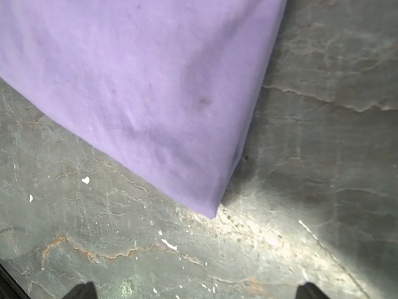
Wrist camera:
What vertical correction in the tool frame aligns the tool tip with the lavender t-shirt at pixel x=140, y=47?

7.7 cm up

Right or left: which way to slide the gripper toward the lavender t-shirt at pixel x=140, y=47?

left

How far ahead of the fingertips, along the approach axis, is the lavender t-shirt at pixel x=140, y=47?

7.0 cm

